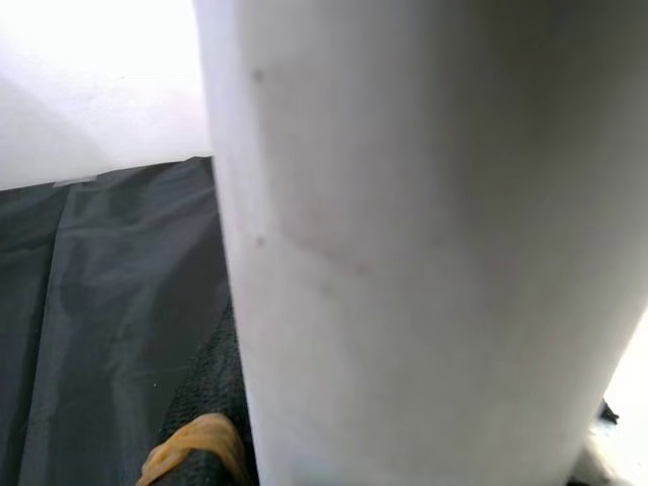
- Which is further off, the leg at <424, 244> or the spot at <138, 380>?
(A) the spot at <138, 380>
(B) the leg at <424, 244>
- A
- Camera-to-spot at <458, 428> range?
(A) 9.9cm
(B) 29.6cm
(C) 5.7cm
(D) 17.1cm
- C
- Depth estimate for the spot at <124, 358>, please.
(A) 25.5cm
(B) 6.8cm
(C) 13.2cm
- A
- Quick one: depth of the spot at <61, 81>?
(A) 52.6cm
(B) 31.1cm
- A
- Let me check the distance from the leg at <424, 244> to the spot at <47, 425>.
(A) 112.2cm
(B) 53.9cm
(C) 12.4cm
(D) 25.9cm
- D
